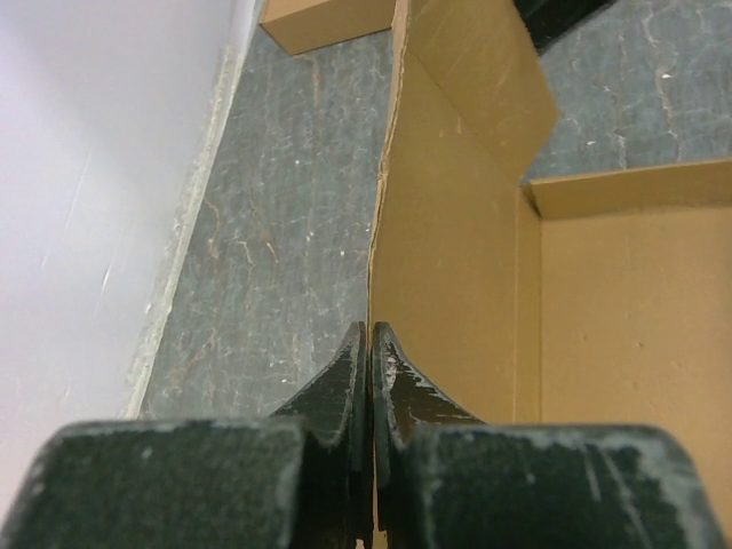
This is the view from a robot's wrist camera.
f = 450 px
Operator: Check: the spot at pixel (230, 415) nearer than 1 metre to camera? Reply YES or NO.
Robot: YES
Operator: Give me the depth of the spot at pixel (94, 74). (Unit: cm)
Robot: 51.7
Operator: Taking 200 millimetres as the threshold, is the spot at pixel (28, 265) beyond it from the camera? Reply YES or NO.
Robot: YES
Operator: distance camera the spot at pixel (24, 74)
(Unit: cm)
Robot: 46.1
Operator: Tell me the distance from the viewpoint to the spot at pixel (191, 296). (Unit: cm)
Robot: 59.0
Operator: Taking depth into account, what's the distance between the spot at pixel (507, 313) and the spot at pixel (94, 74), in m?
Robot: 0.537
